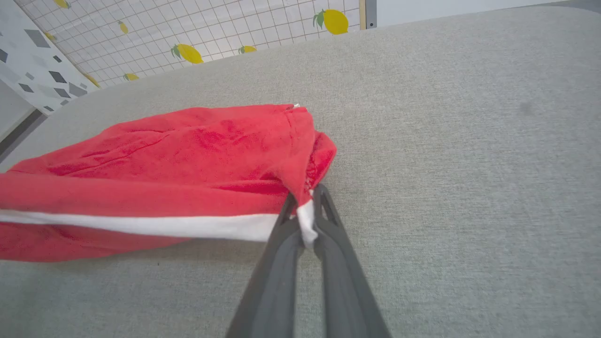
1. i need the depth for the garment at pixel (163,164)
Maybe 225 mm.
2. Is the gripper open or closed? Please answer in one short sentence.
The gripper is closed.
3. camera to the spot at (87,287) distance pls
About 197 mm from the camera.
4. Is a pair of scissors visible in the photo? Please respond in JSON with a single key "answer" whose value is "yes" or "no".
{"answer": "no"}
5. Measure the straight-line distance from the spot at (256,121) to the garment at pixel (163,164).
approx 100 mm
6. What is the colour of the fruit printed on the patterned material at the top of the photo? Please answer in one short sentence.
The printed fruit is yellow.
